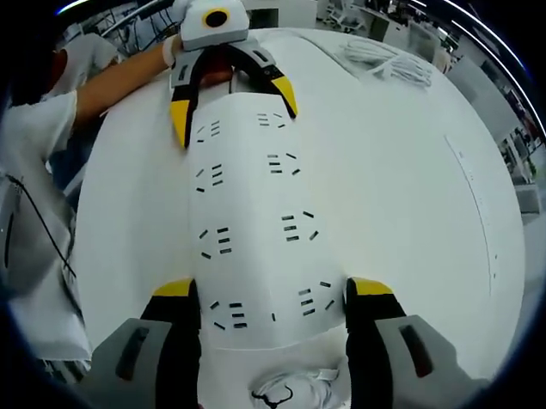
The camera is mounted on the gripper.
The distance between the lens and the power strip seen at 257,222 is 108 millimeters.
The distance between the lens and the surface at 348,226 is 142 millimeters.
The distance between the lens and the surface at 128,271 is 124 millimeters.
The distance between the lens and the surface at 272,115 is 147 millimeters.
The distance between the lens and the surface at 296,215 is 114 millimeters.
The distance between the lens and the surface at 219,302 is 97 millimeters.
